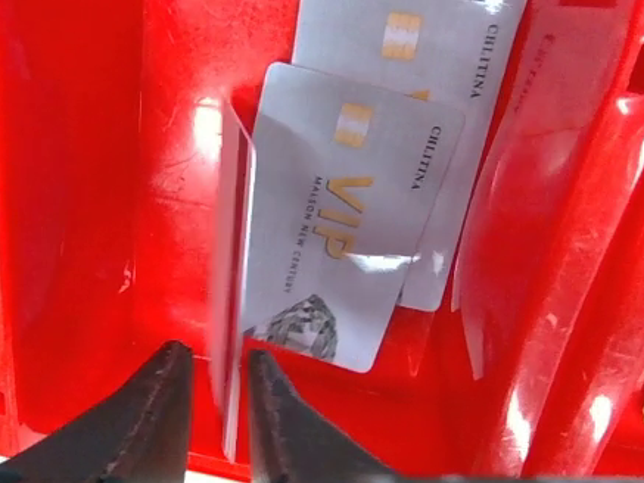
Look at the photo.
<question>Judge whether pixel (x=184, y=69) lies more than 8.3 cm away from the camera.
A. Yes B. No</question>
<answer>A.</answer>
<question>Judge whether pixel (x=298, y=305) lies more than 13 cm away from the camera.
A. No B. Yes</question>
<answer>B.</answer>
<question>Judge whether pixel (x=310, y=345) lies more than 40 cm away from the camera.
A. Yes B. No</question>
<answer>B.</answer>
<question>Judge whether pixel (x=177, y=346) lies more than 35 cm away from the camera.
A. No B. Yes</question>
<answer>A.</answer>
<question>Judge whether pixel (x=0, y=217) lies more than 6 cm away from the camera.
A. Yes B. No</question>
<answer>A.</answer>
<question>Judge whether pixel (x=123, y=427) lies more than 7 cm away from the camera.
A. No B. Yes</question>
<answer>B.</answer>
